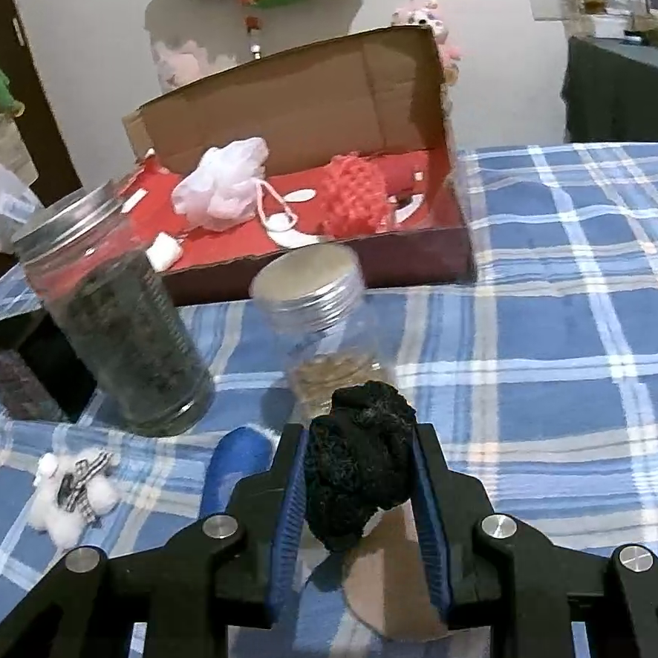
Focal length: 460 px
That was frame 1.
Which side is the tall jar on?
left
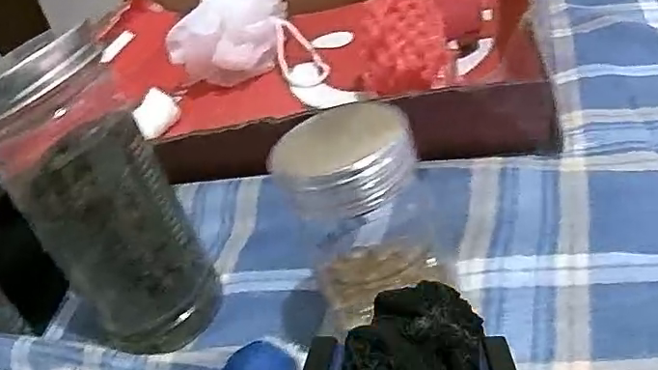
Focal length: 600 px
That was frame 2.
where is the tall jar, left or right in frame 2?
left
